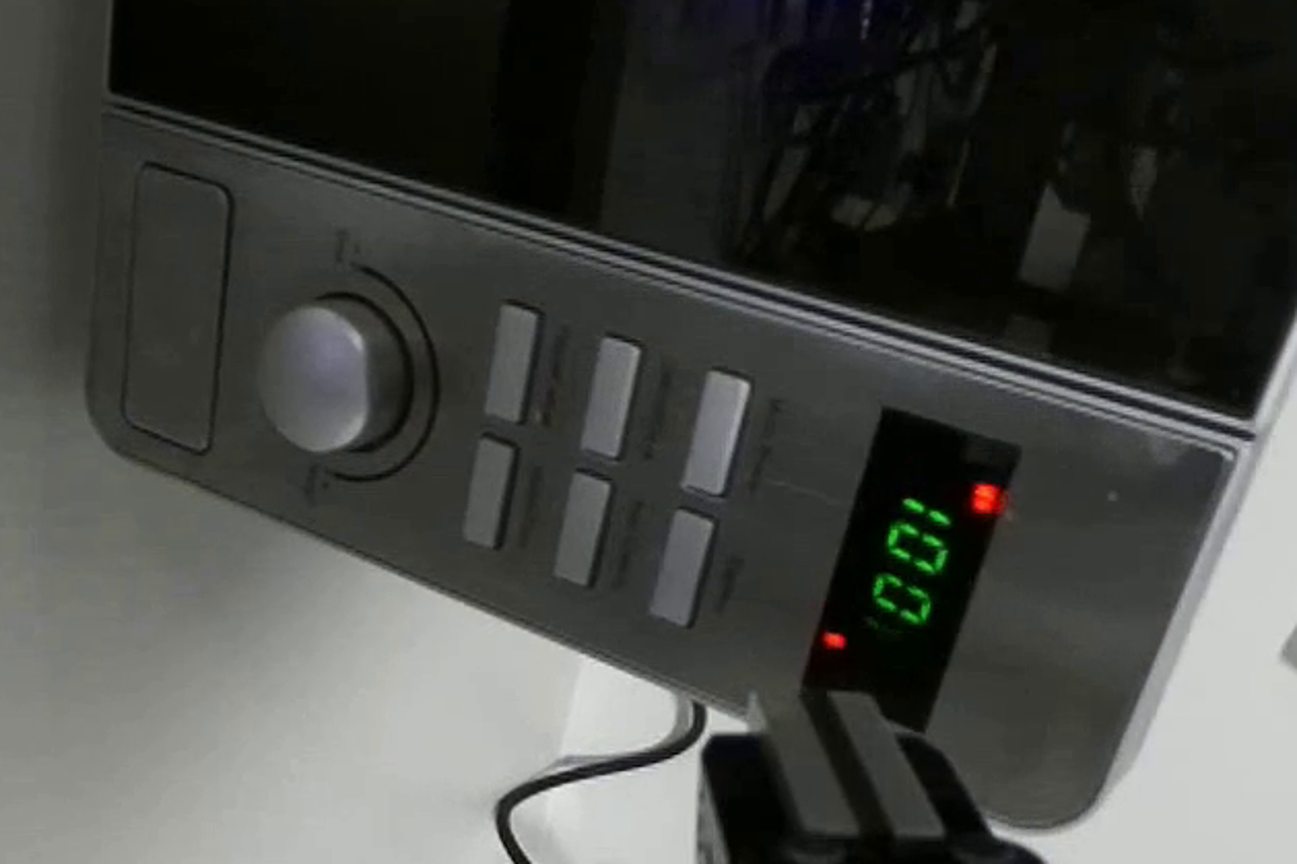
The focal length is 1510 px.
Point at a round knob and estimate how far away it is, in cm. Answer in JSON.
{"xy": [330, 376], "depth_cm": 30.8}
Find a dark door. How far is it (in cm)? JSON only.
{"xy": [770, 104], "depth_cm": 25.6}
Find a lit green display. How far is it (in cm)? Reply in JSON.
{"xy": [914, 566], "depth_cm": 26.8}
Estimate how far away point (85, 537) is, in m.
0.417
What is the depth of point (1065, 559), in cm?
25.3
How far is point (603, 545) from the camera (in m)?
0.301
